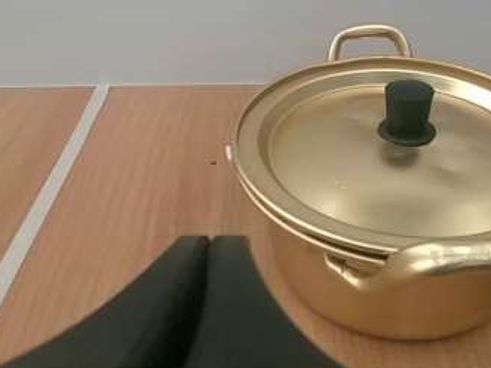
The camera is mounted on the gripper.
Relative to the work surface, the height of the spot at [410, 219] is 0.07m.
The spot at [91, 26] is 0.05m above the work surface.
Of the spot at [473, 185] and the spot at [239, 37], the spot at [473, 185] is higher.
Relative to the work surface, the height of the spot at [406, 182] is 0.07m.
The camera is 0.23m above the work surface.
